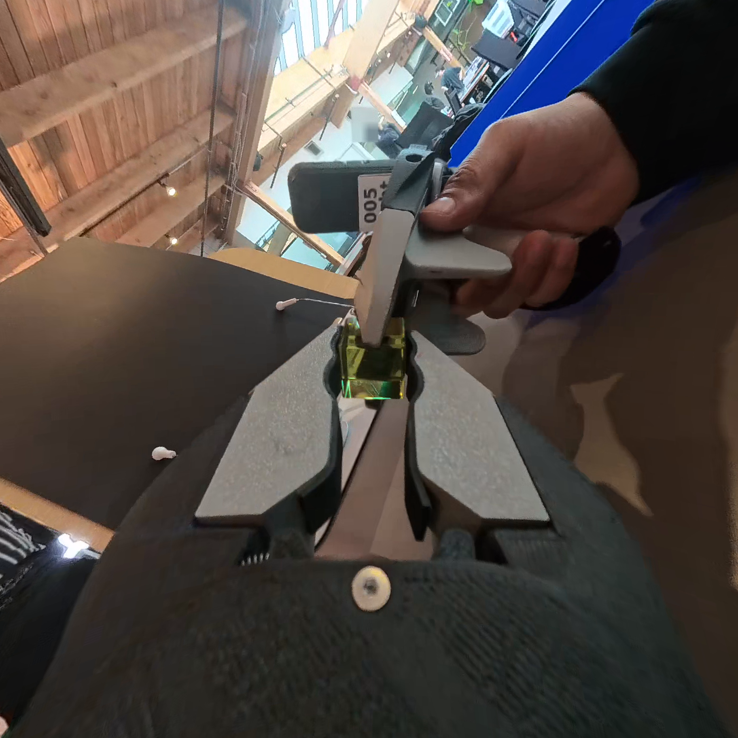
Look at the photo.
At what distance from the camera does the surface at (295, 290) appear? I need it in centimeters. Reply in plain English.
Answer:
Depth: 39.3 centimeters.
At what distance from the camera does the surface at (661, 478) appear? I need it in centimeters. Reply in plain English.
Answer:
Depth: 12.1 centimeters.
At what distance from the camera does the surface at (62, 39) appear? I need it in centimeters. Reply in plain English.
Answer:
Depth: 247.4 centimeters.
